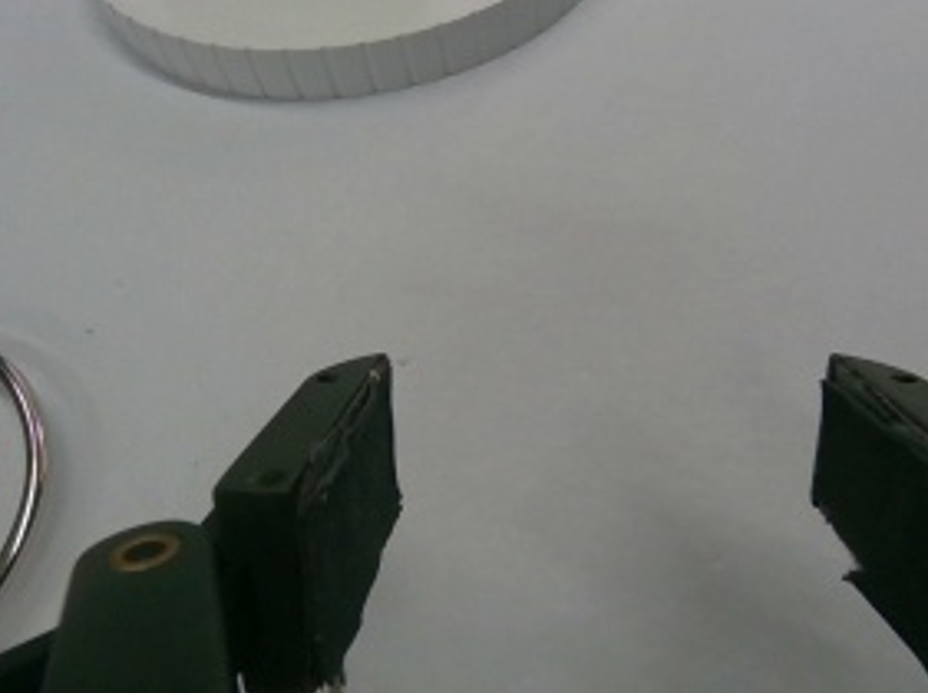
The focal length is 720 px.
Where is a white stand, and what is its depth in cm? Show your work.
Pixel: (255, 31)
Edges: (120, 33), (536, 33)
Span in the image = 536 - 120 = 416 px
Actual span ≈ 11.8 cm
Depth = focal length × actual span / span in the image = 720 × 11.8 / 416 = 20.4 cm
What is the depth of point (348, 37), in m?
0.19
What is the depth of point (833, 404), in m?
0.09
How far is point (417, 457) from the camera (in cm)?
14.1
